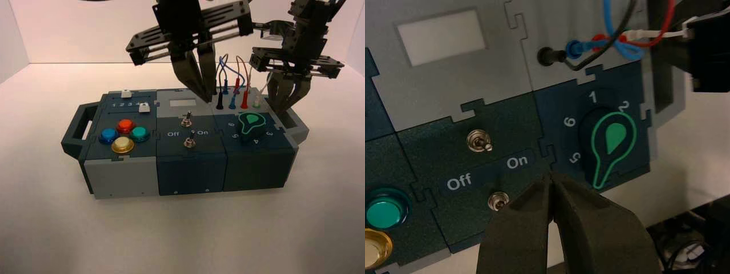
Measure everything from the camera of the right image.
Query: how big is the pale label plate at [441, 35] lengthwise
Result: roughly 4.9 centimetres
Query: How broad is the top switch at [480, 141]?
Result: roughly 1.8 centimetres
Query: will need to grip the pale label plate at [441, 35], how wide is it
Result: roughly 2.7 centimetres
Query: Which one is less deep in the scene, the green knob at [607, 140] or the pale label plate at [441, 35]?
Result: the pale label plate
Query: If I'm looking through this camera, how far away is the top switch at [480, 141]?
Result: roughly 18.1 centimetres
